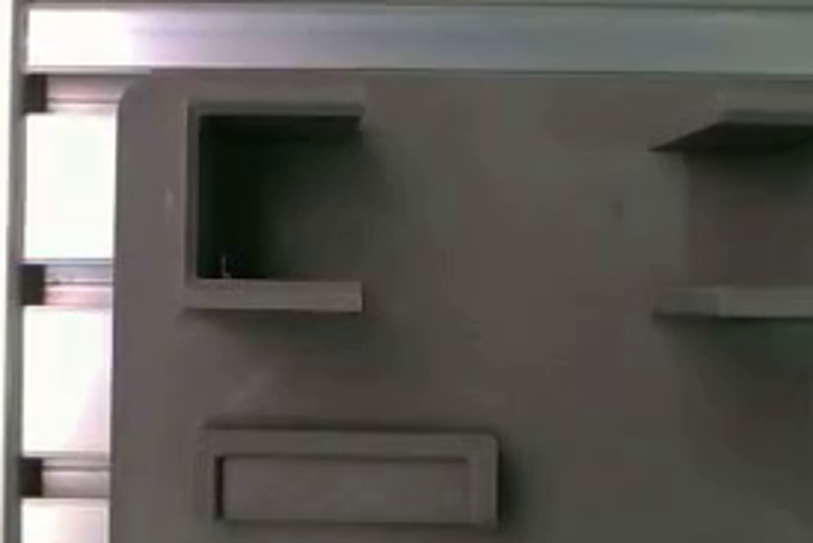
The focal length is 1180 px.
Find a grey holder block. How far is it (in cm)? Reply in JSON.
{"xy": [796, 179], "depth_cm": 23.2}
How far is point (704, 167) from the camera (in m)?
0.241
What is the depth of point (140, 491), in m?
0.239
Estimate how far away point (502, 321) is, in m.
0.240
